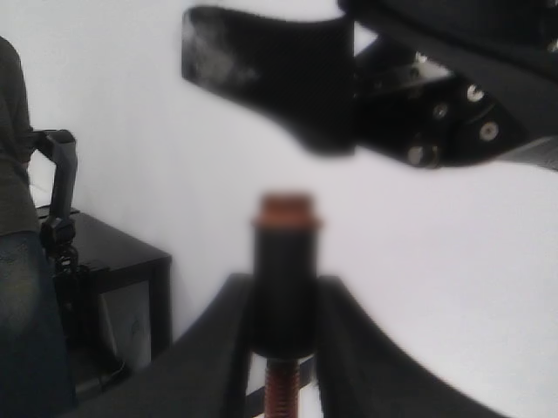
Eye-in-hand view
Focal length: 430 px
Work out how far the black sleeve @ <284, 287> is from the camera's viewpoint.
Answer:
10.8 cm.
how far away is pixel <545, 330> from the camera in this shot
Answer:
67.1 cm.
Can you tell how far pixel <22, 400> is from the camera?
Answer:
103.5 cm.
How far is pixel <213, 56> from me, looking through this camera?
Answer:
12.7 cm.
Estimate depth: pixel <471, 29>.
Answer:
10.9 cm.
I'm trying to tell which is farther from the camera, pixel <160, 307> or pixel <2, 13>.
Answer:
Pixel <2, 13>.
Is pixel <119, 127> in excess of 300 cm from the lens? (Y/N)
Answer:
N.
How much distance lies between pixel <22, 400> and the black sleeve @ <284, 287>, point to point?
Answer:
121.1 cm.
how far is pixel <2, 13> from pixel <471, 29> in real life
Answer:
270.3 cm.
